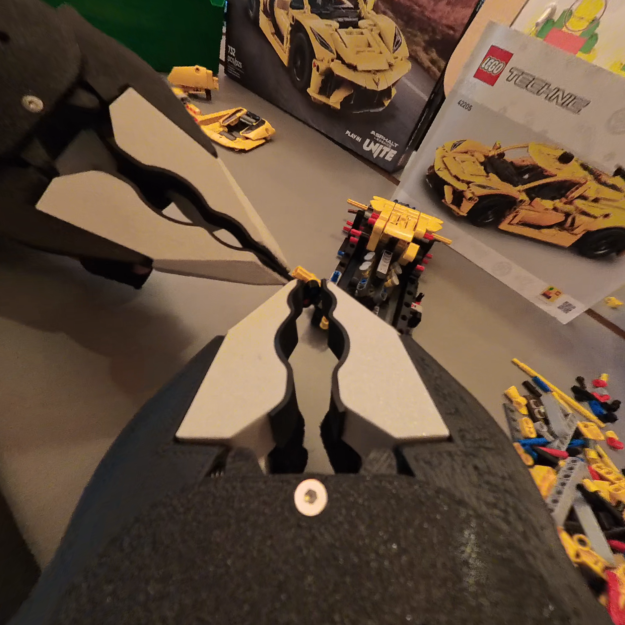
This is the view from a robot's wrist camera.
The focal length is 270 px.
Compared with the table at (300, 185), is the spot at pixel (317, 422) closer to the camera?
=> Yes
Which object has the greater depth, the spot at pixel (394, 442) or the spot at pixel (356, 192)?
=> The spot at pixel (356, 192), I'd say.
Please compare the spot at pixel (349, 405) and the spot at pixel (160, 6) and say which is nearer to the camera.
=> the spot at pixel (349, 405)
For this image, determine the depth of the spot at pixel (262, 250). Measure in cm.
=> I'd estimate 13.6 cm.
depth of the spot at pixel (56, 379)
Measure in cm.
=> Roughly 16.0 cm from the viewpoint.
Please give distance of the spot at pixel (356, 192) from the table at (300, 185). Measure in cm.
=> 8.3 cm or so.
